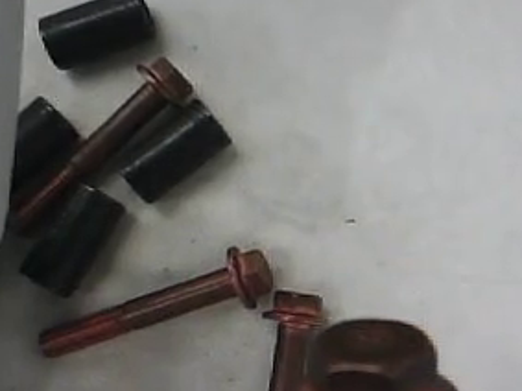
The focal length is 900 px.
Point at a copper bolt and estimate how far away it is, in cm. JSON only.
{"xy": [246, 281], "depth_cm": 25.0}
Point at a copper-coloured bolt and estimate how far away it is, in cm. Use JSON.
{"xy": [299, 314], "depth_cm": 25.0}
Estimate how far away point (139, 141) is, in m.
0.26
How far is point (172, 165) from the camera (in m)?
0.26
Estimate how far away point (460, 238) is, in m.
0.26
